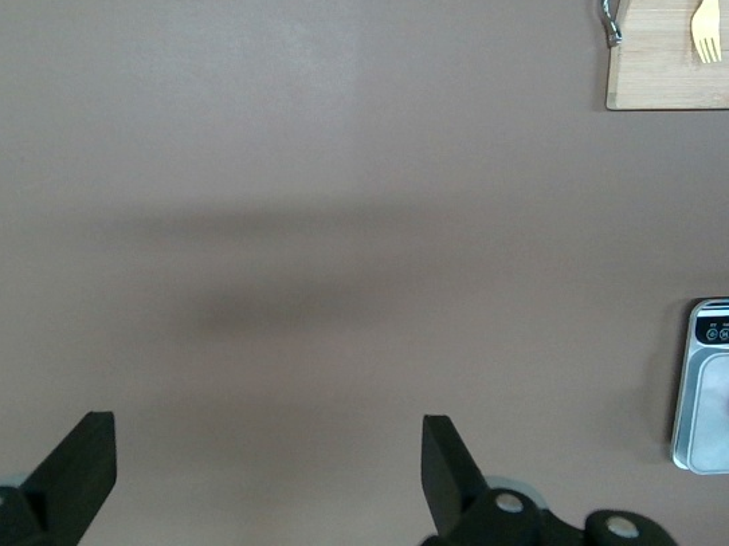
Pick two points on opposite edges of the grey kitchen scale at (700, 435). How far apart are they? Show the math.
Real size ≈ 19.5 cm
Edge pixels: (700, 302), (700, 474)
Size in pixels = 474 − 302 = 172 px
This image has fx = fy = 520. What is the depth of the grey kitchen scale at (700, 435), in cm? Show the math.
Distance from the camera = focal length × real size ÷ size in pixels = 520 × 19.5 ÷ 172 = 59.0 cm
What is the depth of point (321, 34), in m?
0.484
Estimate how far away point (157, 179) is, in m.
0.502
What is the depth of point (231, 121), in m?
0.495
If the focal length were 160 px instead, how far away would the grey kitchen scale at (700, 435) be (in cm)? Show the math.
Distance from the camera = focal length × real size ÷ size in pixels = 160 × 19.5 ÷ 172 = 18.1 cm
